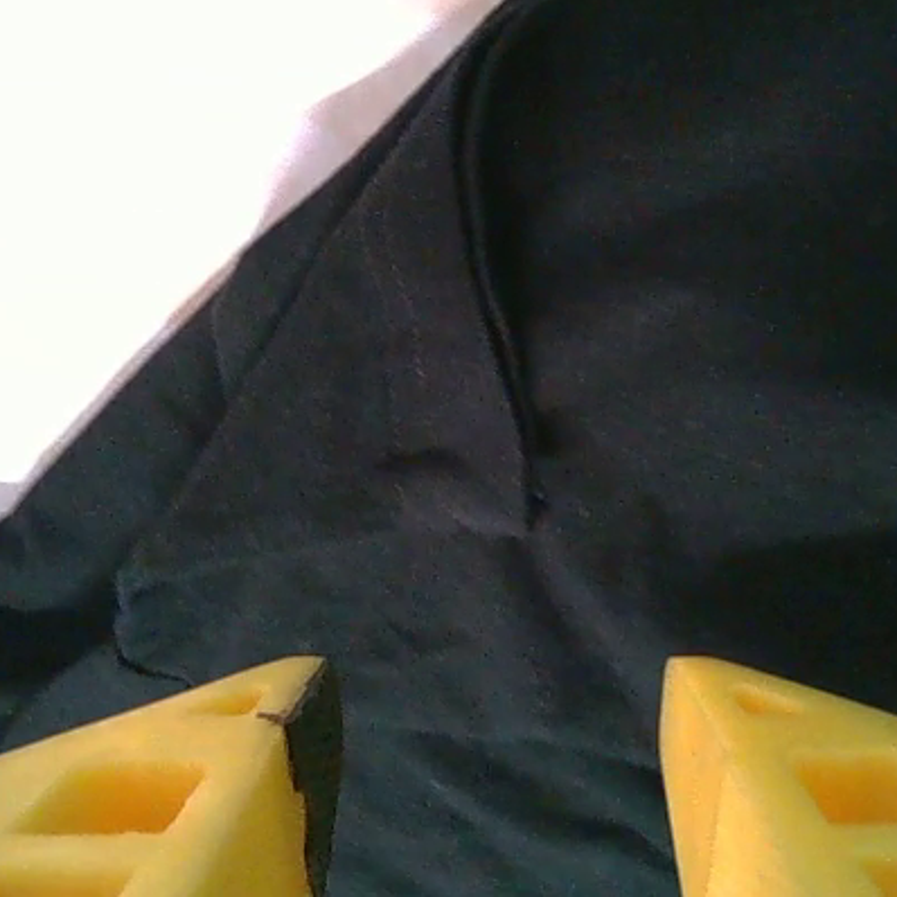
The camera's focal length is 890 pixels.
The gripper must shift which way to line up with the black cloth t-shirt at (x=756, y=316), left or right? Going by the photo, right.
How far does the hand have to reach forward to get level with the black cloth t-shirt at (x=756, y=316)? Around 41 mm forward.
